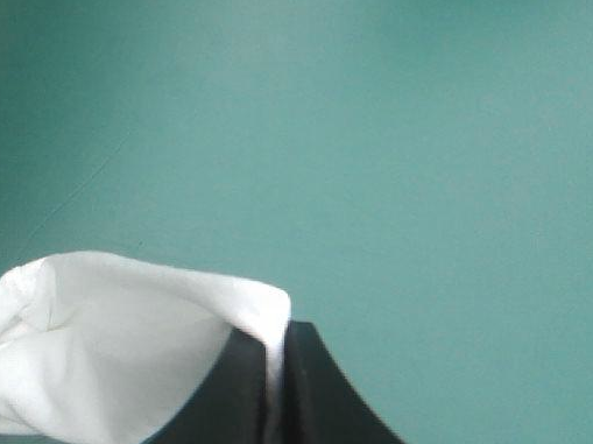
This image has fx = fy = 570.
### camera to pixel (354, 20) distance pls
352 millimeters.

### camera to pixel (471, 106) distance pls
354 millimeters.

### At what distance from the camera does pixel (195, 44) appear?
325 millimeters.

### Please report the distance between the lens and pixel (440, 211).
334 millimeters.

### What is the depth value of pixel (541, 262)?
339 millimeters.

### Pixel (168, 439) — depth?
76 millimeters.

